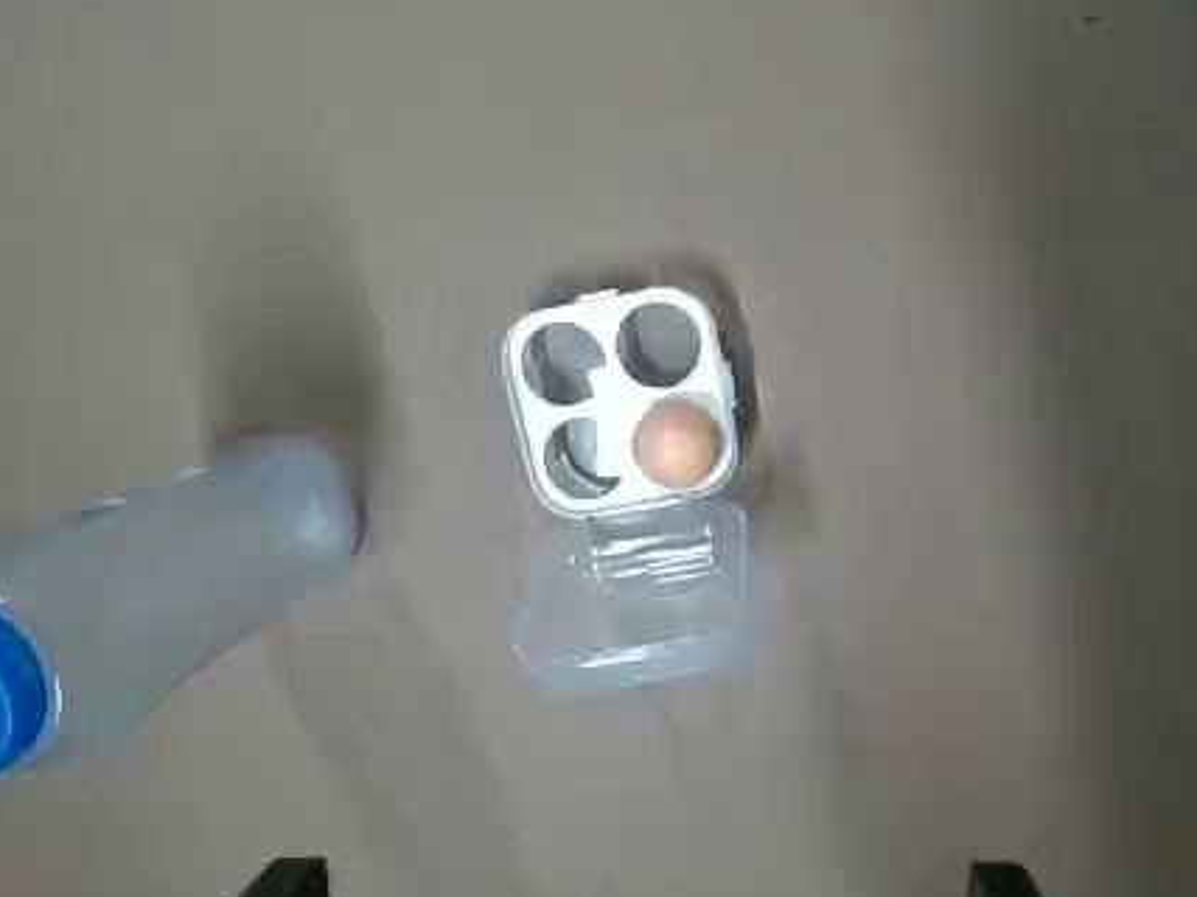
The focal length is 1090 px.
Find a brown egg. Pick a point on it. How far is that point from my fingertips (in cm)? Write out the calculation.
Where the fingertips would meet: at (656, 878), depth ≈ 15.6 cm
Brown egg: at (674, 438), depth ≈ 49.7 cm
Ahead = object depth − fingertip depth = 49.7 − 15.6 = 34.1 cm
Right of the fingertips ≈ -1.0 cm
Down from the fingertips ≈ -9.0 cm
Straight-line distance = √(ahead² + right² + down²) = √(34.1² + (-1.0)² + (-9.0)²) = 35.3 cm
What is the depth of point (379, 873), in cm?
63.0
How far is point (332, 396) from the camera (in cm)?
56.3
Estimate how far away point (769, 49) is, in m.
0.500
